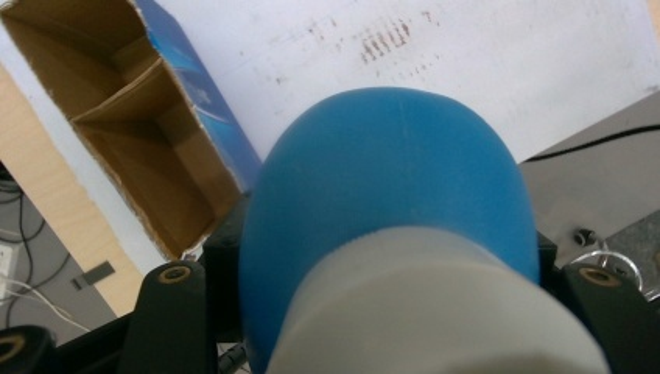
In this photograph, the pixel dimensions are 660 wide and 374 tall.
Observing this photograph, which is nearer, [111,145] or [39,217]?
[111,145]

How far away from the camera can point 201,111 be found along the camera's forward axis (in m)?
0.315

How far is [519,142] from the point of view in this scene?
0.482 m

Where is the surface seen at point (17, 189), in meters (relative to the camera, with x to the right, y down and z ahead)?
(-1.010, 0.004, 1.086)

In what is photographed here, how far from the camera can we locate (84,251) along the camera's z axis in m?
0.497

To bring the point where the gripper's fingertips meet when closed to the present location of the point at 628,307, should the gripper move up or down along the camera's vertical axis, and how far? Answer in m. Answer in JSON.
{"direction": "down", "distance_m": 0.017}

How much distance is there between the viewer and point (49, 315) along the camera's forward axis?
117.2 centimetres

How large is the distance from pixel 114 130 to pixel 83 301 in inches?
44.84

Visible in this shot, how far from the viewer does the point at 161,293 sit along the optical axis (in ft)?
0.248

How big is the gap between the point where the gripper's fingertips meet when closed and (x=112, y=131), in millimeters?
330

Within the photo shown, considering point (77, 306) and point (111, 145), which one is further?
point (77, 306)

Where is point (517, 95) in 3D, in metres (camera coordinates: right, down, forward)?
(0.263, -0.129, 0.471)

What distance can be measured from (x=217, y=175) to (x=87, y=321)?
1115 mm

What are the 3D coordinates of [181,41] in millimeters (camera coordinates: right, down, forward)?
(-172, -170, 390)

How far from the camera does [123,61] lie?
1.421 ft

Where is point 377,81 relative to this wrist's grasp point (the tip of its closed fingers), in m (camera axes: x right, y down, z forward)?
(0.055, -0.152, 0.347)

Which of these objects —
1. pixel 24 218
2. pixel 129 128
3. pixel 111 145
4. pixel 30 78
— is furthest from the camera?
pixel 24 218

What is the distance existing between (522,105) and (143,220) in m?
0.495

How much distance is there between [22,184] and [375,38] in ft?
1.761

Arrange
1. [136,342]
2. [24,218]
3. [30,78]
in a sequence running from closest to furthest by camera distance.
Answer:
[136,342] < [30,78] < [24,218]

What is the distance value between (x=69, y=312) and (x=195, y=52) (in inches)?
47.57

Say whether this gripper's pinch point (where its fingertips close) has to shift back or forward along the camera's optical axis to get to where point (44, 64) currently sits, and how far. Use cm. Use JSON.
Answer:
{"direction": "forward", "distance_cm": 18.5}

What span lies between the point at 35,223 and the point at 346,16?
1253mm

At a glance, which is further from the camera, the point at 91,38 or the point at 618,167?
the point at 618,167

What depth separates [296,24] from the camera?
44.4cm

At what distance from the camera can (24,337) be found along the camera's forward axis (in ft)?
0.216

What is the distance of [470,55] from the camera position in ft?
1.505
